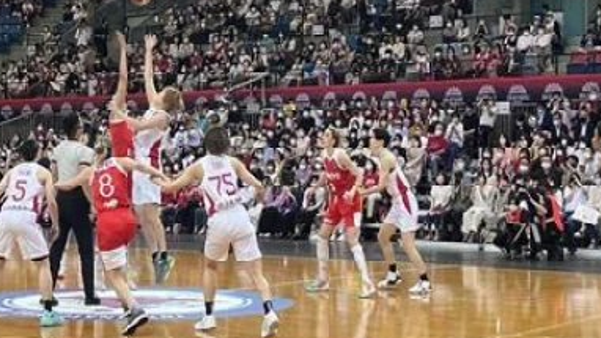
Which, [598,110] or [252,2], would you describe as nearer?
[598,110]

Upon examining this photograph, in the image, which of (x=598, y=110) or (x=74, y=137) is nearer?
(x=74, y=137)

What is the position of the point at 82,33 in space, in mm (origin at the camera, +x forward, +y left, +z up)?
(38230, 7609, 4732)

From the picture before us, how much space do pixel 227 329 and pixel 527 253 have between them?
10503mm

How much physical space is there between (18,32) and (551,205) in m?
26.5

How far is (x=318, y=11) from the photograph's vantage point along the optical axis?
3341cm

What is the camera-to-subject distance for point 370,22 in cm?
3163

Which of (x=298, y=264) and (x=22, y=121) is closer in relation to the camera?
(x=298, y=264)

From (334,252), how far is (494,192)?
11.3 ft

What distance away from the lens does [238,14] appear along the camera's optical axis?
118ft

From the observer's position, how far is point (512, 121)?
79.1 ft

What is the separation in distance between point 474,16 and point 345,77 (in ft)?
13.5

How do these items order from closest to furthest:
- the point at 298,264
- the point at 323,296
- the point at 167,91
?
the point at 167,91, the point at 323,296, the point at 298,264

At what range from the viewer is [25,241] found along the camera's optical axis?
10.1 m

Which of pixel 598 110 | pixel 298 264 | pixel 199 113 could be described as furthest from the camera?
pixel 199 113

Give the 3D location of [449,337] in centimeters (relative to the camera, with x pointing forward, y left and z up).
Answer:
(991, -131, -149)

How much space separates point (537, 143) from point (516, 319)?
1108cm

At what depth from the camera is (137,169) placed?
9.83m

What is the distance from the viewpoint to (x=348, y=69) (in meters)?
28.5

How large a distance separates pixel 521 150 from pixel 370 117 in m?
4.51

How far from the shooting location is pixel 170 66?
33.7 meters

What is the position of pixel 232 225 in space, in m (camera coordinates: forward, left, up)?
(9.82, 0.61, -0.50)

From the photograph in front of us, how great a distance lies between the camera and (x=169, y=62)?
34.0 m
